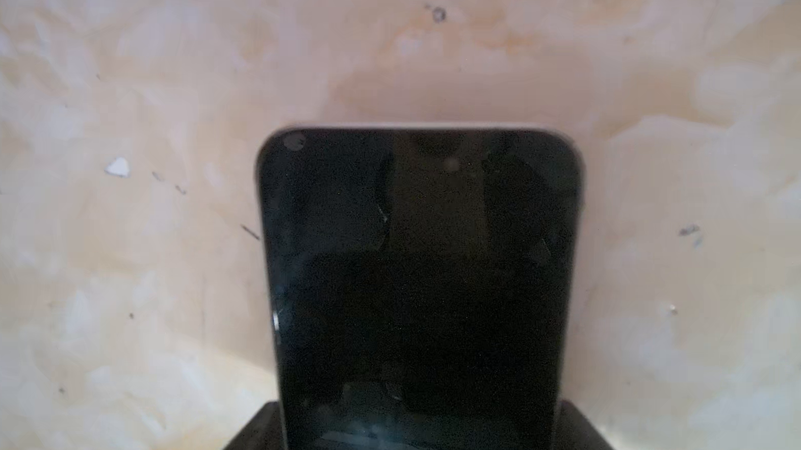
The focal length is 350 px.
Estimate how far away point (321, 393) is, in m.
0.09
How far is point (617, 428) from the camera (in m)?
0.09
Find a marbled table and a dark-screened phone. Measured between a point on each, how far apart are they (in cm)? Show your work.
Marbled table: pixel (132, 84), depth: about 9.6 cm
Dark-screened phone: pixel (418, 270), depth: about 7.7 cm
Difference across the image: about 9.2 cm
Depth difference = 9.6 - 7.7 = 1.9 cm
Distance = sqrt(difference across the image^2 + depth difference^2) = sqrt(9.2^2 + 1.9^2) = 9.4 cm
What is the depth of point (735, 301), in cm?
8.4
